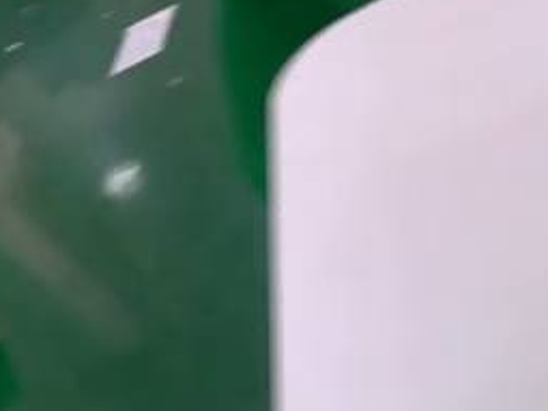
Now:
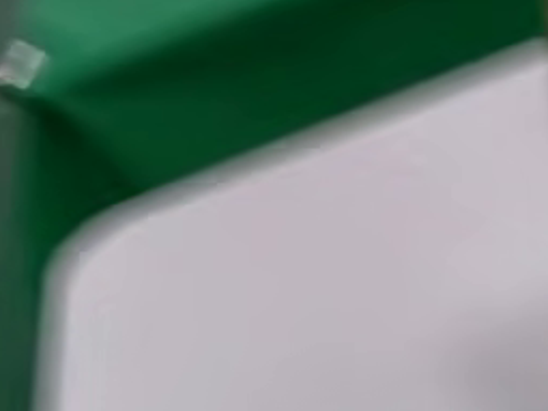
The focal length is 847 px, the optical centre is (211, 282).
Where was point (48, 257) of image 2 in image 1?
[254, 94]
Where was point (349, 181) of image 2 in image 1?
out of view
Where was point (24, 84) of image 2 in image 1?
out of view
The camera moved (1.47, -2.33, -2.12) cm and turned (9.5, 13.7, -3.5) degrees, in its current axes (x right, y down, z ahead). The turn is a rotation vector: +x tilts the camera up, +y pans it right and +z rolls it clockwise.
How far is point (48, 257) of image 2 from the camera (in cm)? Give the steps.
Match in image 1: (254, 94)
Lens distortion: small
Corrected for the turn = (254, 94) rotated by (-9.5, -13.7, 3.5) degrees = (58, 233)
Disparity in y = 233 - 257 = -24 px
Pixels from centre = 233 - 282 = -49 px
Depth = (focal length * move down - pixels from centre * move ahead) / disparity = (847 * (-2.33) - (-49) * (-2.12)) / (-24) = (-1973.51 - 103.88) / (-24) = -2077.39 / (-24) = 86.6 cm
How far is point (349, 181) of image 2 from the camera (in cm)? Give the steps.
Match in image 1: out of view, so can't triangulate
Estimated depth: about 47.3 cm
